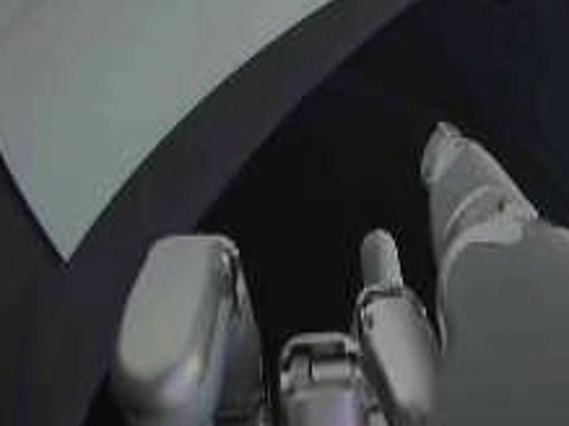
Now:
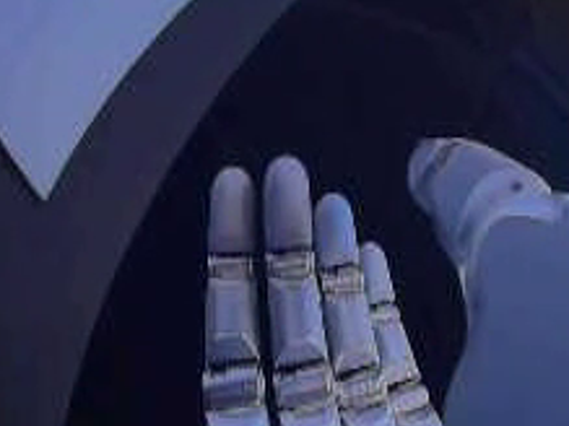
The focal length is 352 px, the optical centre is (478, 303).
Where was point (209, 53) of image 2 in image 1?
[229, 136]
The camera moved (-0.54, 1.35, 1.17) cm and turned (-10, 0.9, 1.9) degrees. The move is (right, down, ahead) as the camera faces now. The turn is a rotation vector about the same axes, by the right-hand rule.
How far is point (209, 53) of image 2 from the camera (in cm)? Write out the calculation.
Same point in image 1: (229, 136)
Lens distortion: too large to triangulate
Estimated depth: about 20.3 cm
